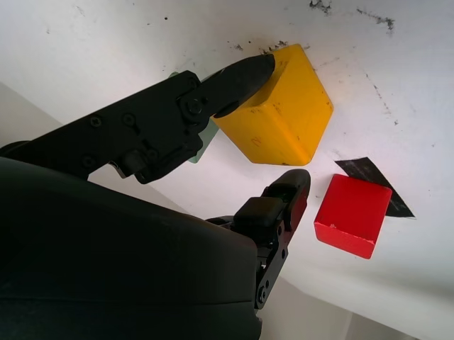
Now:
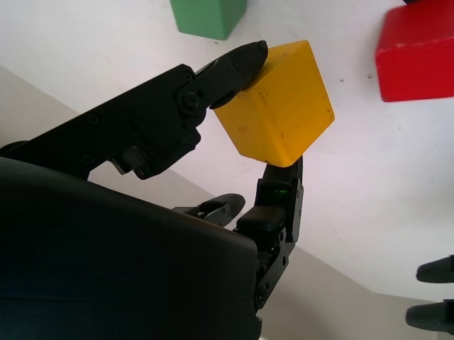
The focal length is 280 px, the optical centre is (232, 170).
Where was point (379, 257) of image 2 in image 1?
[313, 280]
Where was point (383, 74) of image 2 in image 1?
[319, 232]
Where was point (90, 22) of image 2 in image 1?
[65, 68]
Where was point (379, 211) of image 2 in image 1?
[315, 259]
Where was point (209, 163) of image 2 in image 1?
[174, 186]
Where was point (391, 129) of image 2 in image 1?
hidden
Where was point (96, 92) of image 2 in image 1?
[65, 107]
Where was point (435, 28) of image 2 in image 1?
[359, 222]
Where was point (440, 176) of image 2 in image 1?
[363, 259]
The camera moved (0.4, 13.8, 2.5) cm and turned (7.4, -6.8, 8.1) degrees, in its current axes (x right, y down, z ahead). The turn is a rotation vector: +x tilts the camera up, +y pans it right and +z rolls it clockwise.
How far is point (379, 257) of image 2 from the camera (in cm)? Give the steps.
Match in image 1: (313, 280)
Lens distortion: small
With the camera's turn undone = (313, 280) rotated by (-7.4, 6.8, -8.1) degrees = (376, 314)
Disparity in y = 314 − 257 = 57 px
Pixels from centre = 314 − 170 = 144 px
Depth = (focal length × move down − pixels from centre × move ahead) / disparity = (280 × 13.8 − 144 × 2.5) / 57 = (3864 − 360) / 57 = 3504 / 57 = 61.5 cm
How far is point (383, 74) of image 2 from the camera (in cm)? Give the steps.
Match in image 1: (319, 232)
Lens distortion: small
With the camera's turn undone = (319, 232) rotated by (-7.4, 6.8, -8.1) degrees = (372, 259)
Disparity in y = 259 − 74 = 185 px
Pixels from centre = 259 − 170 = 89 px
Depth = (focal length × move down − pixels from centre × move ahead) / disparity = (280 × 13.8 − 89 × 2.5) / 185 = (3864 − 222.5) / 185 = 3641.5 / 185 = 19.7 cm
